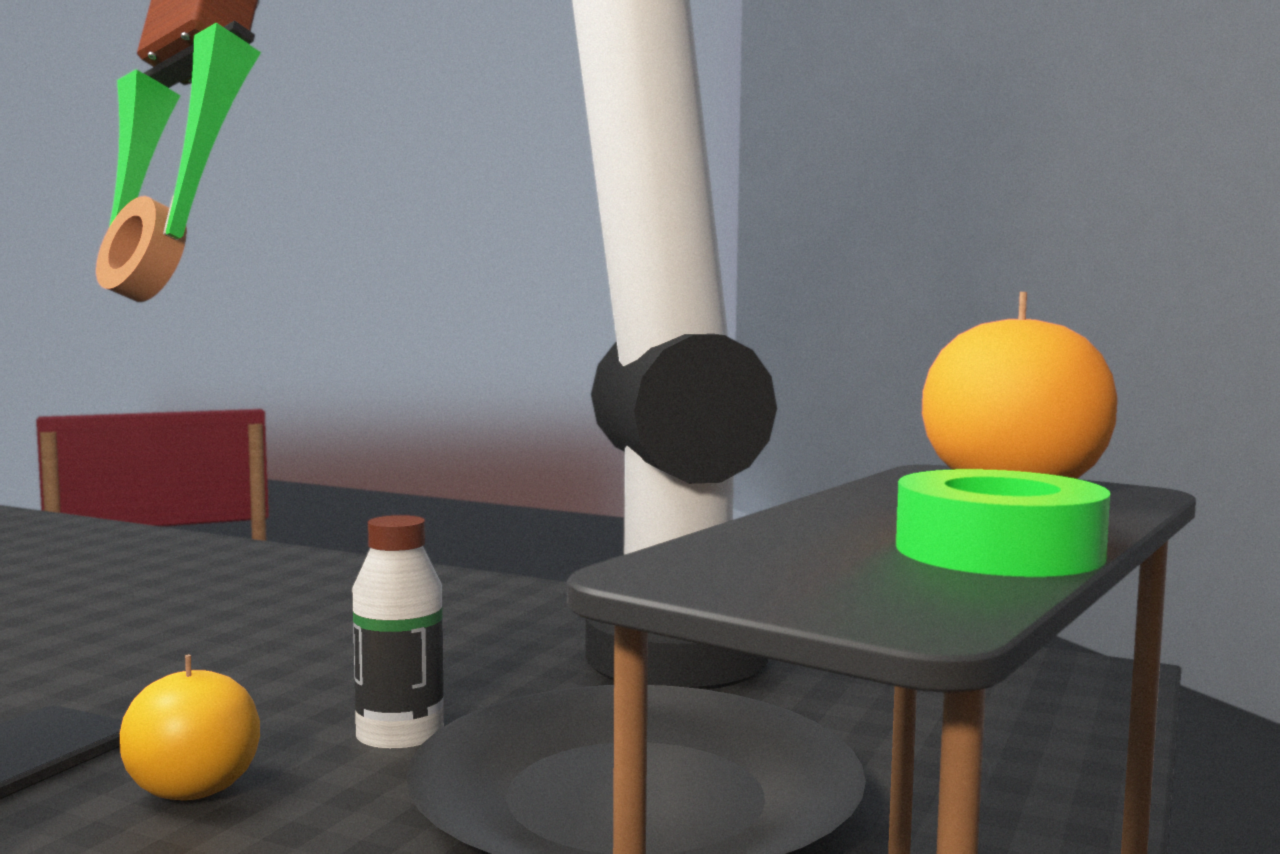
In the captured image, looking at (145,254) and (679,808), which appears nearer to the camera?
(679,808)

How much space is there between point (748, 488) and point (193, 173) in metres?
5.059

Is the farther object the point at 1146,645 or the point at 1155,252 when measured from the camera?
the point at 1155,252

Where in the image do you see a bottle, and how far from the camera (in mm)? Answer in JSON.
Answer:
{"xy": [398, 637], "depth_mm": 623}

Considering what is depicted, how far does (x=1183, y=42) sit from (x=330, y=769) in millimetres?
3323

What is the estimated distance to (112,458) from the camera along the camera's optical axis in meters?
2.318

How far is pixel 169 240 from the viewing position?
63.4 centimetres

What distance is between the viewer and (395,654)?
62.4 cm

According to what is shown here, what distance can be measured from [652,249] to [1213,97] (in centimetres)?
297.1

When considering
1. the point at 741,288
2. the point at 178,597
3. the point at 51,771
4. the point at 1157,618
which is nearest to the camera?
the point at 1157,618

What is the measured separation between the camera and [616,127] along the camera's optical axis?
2.289 ft

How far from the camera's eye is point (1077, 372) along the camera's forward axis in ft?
1.325

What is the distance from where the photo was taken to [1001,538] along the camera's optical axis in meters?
0.311

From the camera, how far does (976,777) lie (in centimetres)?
26.5

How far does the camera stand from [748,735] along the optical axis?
0.624 metres

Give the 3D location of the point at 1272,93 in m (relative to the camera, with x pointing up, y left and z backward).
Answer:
(0.841, -1.595, -2.980)

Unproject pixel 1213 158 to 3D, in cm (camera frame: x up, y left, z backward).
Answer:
(71.6, -152.9, -314.9)

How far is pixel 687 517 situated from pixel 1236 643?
292.4cm
